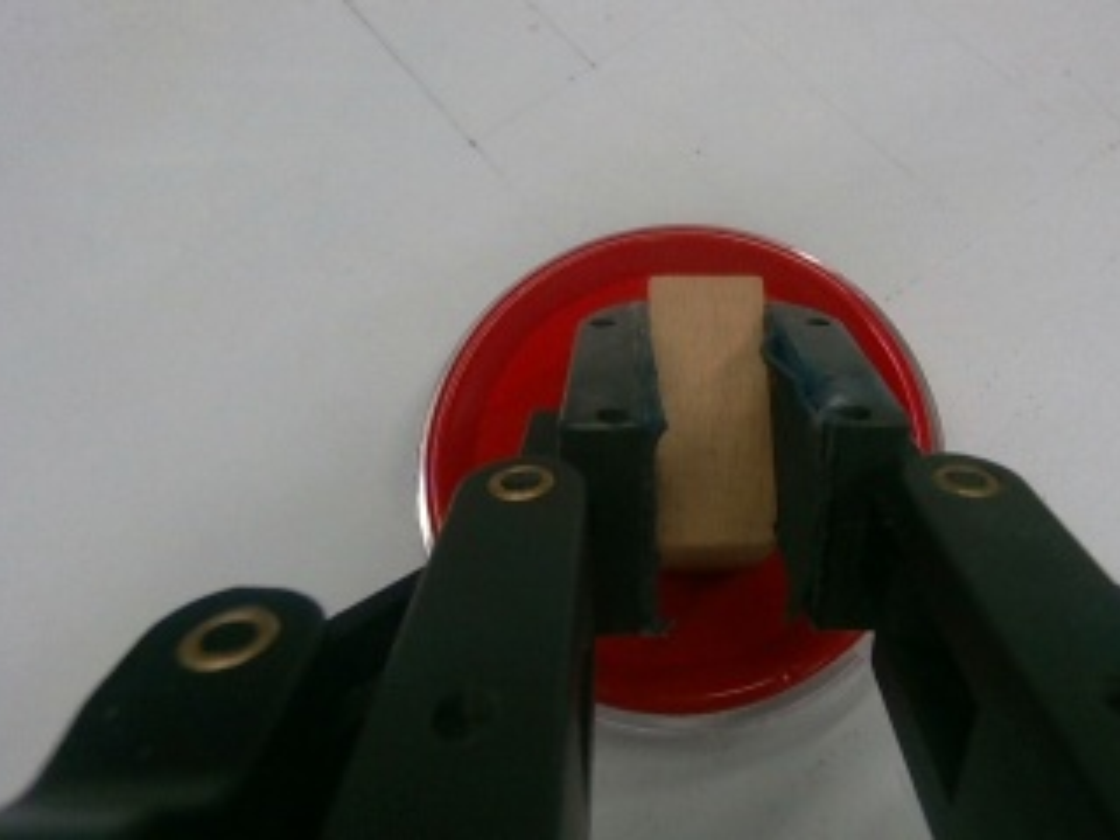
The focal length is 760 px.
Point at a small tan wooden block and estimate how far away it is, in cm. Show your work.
Pixel: (712, 456)
Edge pixels: (706, 279), (719, 569)
Span in the image = √((719 - 706)² + (569 - 279)²) = 290 px
Physical span ≈ 4.0 cm
Depth = focal length × physical span / span in the image = 760 × 4.0 / 290 = 10.5 cm
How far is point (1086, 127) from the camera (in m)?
0.146
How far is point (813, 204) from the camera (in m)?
0.144
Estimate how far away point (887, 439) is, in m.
0.081
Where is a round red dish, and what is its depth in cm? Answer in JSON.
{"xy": [733, 656], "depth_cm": 10.6}
